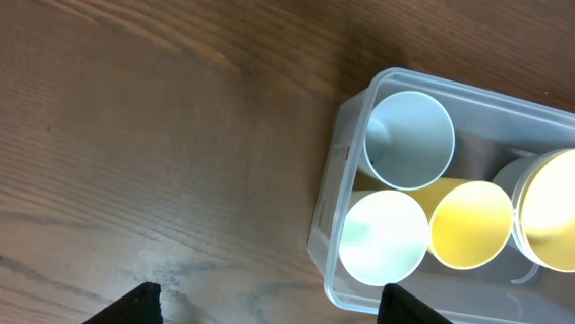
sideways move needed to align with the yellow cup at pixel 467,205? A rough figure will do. About 0.17 metres right, I think.
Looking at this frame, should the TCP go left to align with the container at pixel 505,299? No.
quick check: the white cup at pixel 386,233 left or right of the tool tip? Going by the photo, right.
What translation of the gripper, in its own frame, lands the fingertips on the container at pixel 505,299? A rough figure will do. Move 0.27 metres right, 0.21 metres down and 0.21 metres forward.
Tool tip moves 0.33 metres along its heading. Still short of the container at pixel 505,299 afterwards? No.
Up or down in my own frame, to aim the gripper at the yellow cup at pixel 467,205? Move down.
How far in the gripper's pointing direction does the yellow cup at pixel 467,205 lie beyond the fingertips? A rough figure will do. 0.17 metres in the pointing direction.
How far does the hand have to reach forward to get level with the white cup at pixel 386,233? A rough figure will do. Roughly 0.15 metres ahead of the tips.
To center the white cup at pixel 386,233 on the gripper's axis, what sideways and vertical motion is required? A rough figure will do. You'd move 0.10 metres right and 0.08 metres down.
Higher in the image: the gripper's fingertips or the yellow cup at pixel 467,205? In the image, the yellow cup at pixel 467,205 appears higher than the gripper's fingertips.
